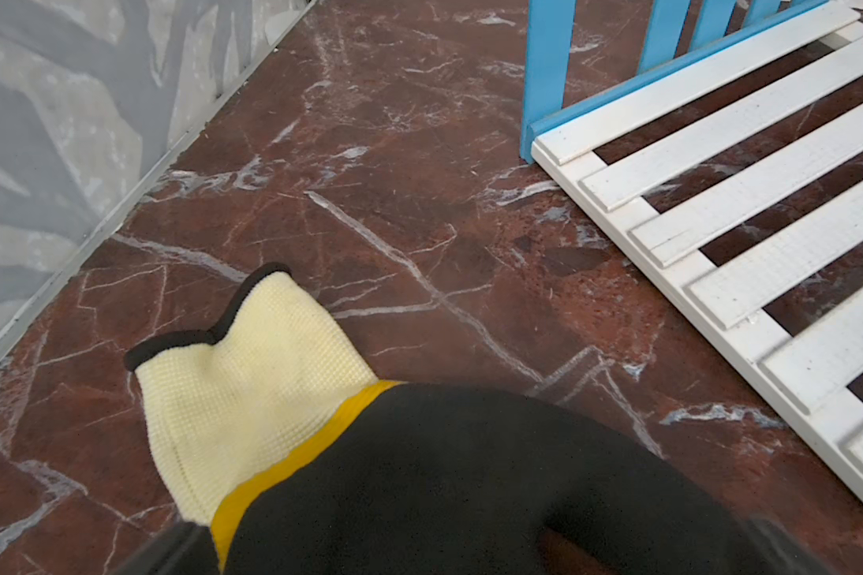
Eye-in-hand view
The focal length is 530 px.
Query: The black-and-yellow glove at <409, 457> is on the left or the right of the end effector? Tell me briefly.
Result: Left for the black-and-yellow glove at <409, 457>.
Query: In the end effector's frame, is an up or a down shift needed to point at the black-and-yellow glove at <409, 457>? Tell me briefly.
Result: Go down.
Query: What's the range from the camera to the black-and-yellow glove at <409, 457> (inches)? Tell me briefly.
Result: Roughly 6.2 in from the viewpoint.
